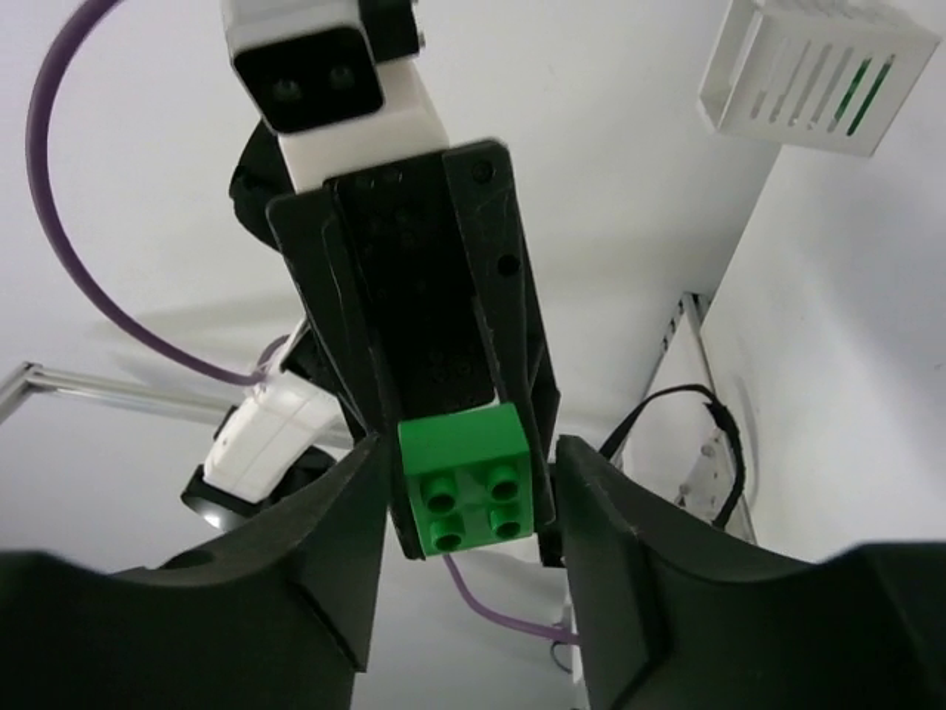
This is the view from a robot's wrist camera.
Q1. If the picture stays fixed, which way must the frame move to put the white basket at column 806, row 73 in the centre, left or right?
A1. Right.

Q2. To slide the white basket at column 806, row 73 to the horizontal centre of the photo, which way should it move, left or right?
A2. Left.

